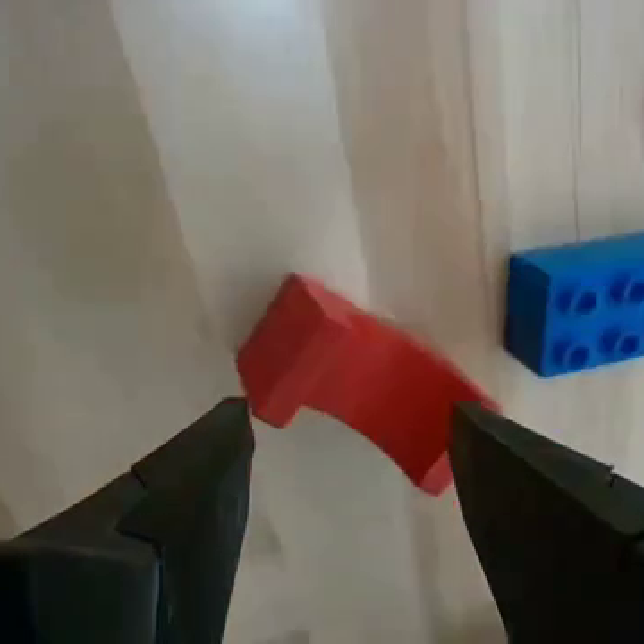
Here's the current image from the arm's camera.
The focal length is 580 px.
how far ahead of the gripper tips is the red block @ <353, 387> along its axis 3.3cm.
